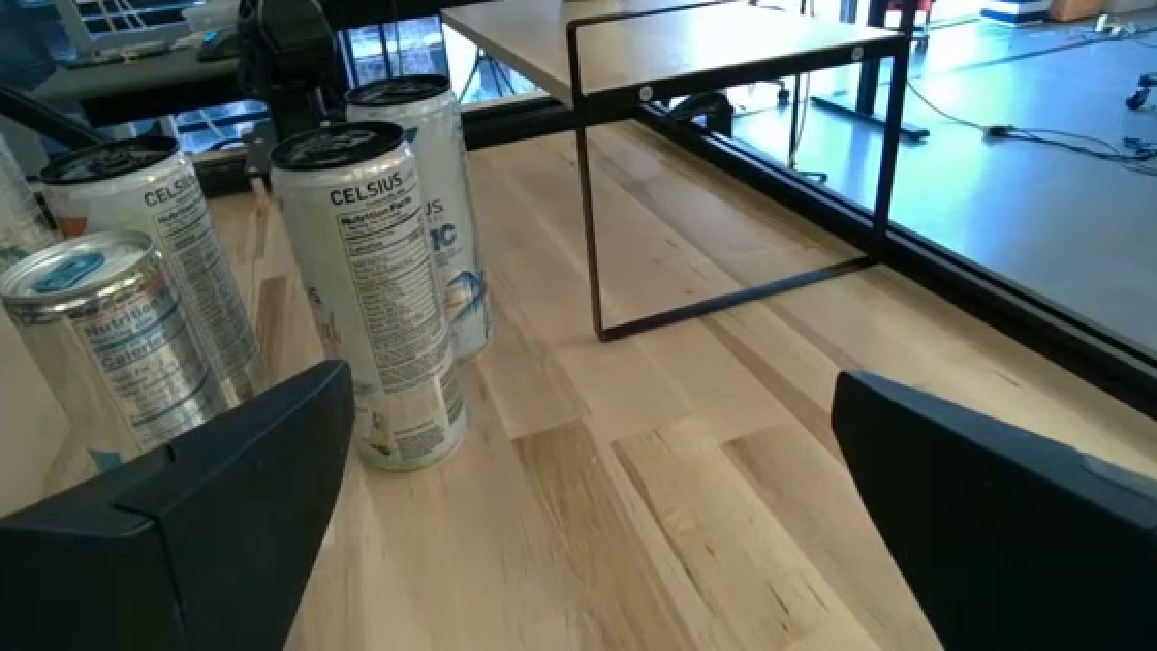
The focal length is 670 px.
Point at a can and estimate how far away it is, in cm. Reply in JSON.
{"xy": [348, 187], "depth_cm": 24.8}
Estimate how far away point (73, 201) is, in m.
0.26
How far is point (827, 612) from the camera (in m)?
0.24
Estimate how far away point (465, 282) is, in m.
0.37
